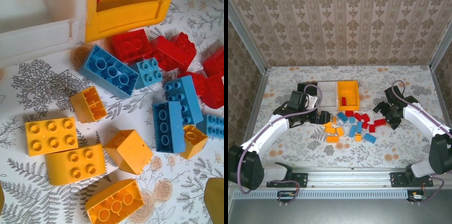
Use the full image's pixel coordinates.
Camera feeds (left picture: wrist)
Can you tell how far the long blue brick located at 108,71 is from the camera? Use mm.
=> 227
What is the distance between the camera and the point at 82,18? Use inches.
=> 7.3
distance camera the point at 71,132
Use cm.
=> 20.2
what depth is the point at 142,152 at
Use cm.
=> 22.6
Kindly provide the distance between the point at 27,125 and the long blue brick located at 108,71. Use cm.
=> 10.3
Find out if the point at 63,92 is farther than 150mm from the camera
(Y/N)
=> Y.
